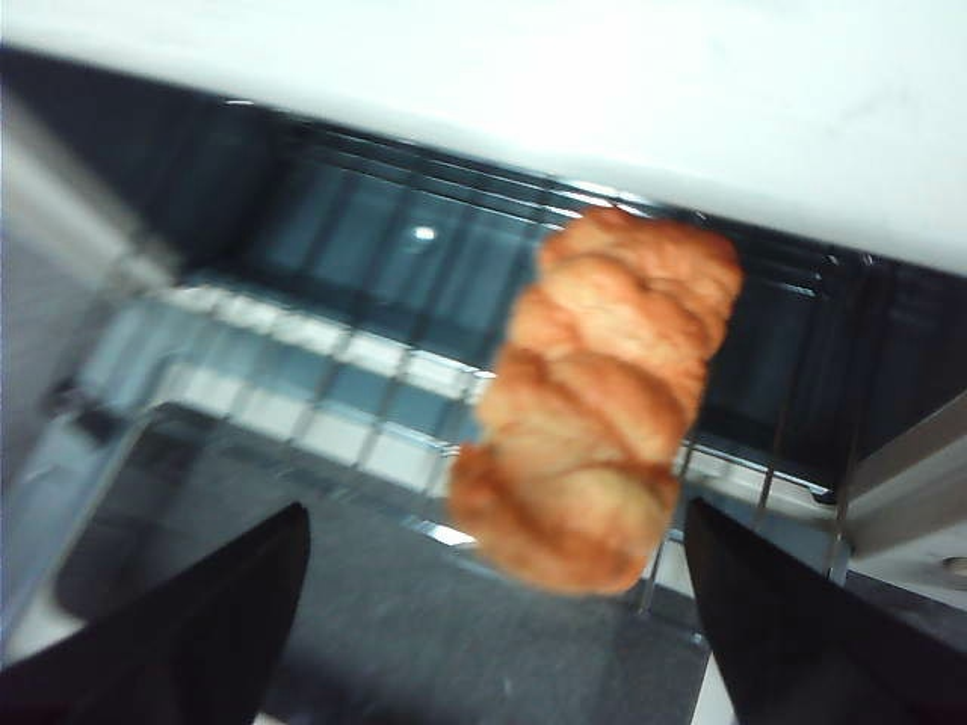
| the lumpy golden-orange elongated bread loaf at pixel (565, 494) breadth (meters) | 0.05 |
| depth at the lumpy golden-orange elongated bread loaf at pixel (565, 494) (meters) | 0.16 |
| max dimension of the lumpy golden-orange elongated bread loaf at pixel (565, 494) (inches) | 4 |
